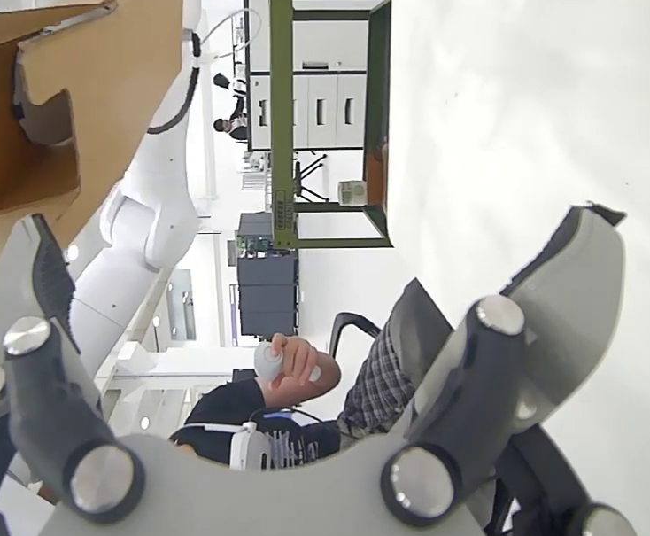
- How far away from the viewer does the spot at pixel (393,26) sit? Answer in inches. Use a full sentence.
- From the viewpoint of this photo, the spot at pixel (393,26) is 22.0 inches away.
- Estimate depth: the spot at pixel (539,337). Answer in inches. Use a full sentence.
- The spot at pixel (539,337) appears at a camera distance of 3.2 inches.
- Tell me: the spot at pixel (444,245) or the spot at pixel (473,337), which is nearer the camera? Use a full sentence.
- Comparing the spot at pixel (444,245) and the spot at pixel (473,337), the smaller distance from the camera belongs to the spot at pixel (473,337).
